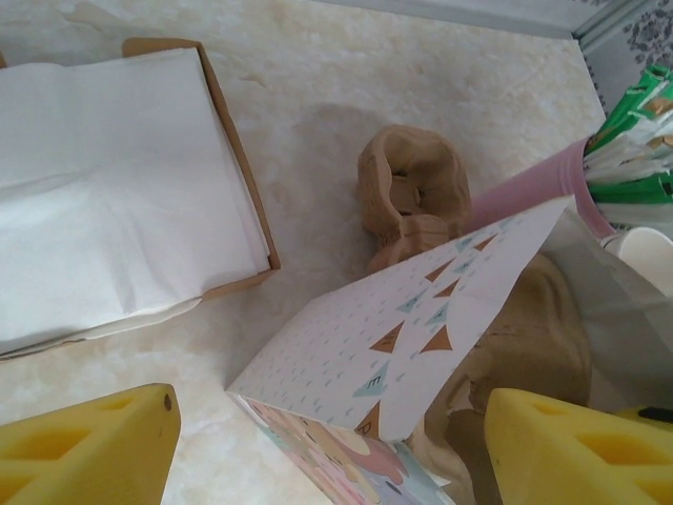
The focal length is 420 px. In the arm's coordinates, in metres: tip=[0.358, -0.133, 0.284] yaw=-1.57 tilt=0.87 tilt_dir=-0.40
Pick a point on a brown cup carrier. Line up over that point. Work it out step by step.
Brown cup carrier: at (412, 179)
Spot straight below the gripper: (188, 397)
Error right in the picture ≈ 0.193 m
Error up in the picture ≈ 0.215 m
Picture right, in the arm's axes = (cos(yaw), sin(yaw)) = (cos(-1.57), sin(-1.57)) = (0.001, -1.000)
Picture up, in the arm's axes = (-sin(yaw), cos(yaw)) = (1.000, 0.001)
Move = error right × picture right + error up × picture up = 0.193 × (0.001, -1.000) + 0.215 × (1.000, 0.001) = (0.215, -0.193) m
Target = tip + move = (0.358, -0.133) + (0.215, -0.193) = (0.573, -0.326) m
Length of the move = √(0.215² + (-0.193)²) = 0.289 m
Lined up before the move (within 0.02 m)? 0.289 ≥ 0.02, so no
